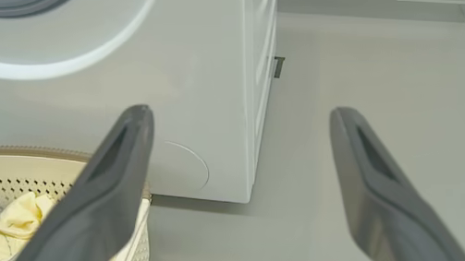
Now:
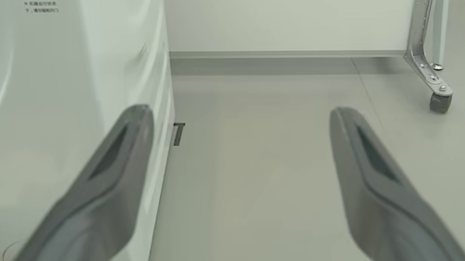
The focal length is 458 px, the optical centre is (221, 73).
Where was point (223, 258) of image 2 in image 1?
[326, 184]
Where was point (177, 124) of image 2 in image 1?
[278, 58]
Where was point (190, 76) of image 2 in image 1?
[295, 13]
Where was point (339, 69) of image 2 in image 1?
[446, 16]
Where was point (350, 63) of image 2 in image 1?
[459, 11]
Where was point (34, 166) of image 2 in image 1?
[172, 71]
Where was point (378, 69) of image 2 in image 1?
out of view
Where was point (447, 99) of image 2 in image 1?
out of view
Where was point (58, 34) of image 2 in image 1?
out of view
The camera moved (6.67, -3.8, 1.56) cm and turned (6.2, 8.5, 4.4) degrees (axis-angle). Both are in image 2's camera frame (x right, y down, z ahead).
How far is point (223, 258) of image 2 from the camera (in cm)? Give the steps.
In image 1: (326, 184)
Lens distortion: small
Corrected for the turn = (326, 184) rotated by (-6.2, -8.5, -4.4) degrees = (269, 229)
Shift in x = 269 - 223 = 46 px
Pixels from centre = 269 - 221 = 48 px
Depth = (focal length * move right - pixels from centre * move ahead) / shift = (458 * 6.67 - 48 * 1.56) / 46 = (3054.86 - 74.88) / 46 = 2979.98 / 46 = 64.8 cm
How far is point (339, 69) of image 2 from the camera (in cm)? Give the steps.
In image 1: (446, 16)
Lens distortion: small
Corrected for the turn = (446, 16) rotated by (-6.2, -8.5, -4.4) degrees = (363, 54)
Shift in x = 363 - 339 = 24 px
Pixels from centre = 363 - 221 = 142 px
Depth = (focal length * move right - pixels from centre * move ahead) / shift = (458 * 6.67 - 142 * 1.56) / 24 = (3054.86 - 221.52) / 24 = 2833.34 / 24 = 118.1 cm
